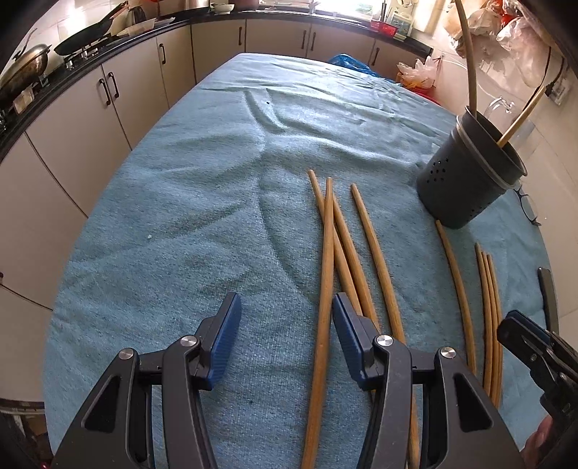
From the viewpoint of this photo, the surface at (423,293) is 6 inches away.
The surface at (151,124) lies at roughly 35 inches from the camera.
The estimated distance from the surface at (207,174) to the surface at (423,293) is 8 inches.
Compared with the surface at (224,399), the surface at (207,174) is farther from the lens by 3 inches.
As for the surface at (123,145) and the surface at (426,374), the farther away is the surface at (123,145).
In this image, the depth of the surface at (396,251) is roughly 6 inches.
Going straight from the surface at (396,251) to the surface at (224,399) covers 6 inches.
